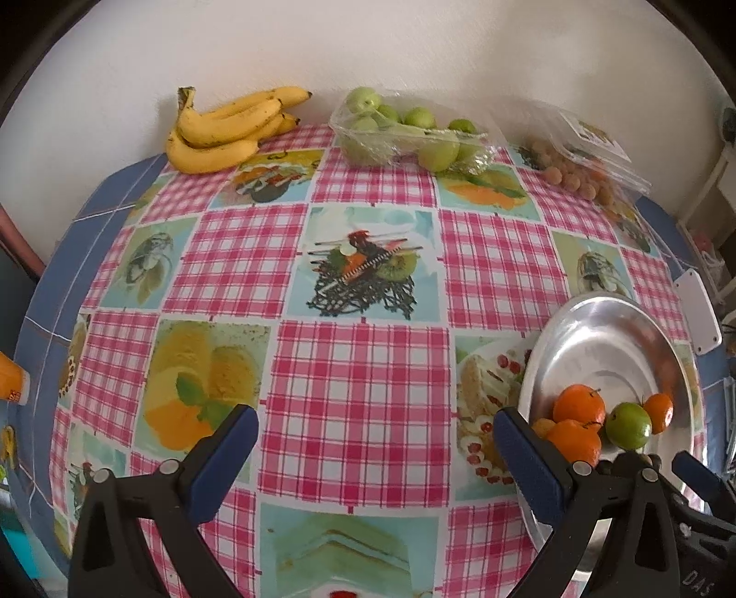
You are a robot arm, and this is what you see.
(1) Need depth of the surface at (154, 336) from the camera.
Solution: 19.6 centimeters.
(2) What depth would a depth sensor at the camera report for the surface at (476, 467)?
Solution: 15.9 centimeters.
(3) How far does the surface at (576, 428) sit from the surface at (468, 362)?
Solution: 9.0 centimeters.
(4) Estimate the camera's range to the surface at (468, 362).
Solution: 19.0 centimeters.
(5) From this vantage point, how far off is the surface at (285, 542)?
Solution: 13.4 centimeters.
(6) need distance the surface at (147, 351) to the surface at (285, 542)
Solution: 19.1 centimeters.
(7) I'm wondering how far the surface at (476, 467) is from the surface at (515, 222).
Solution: 23.0 centimeters.
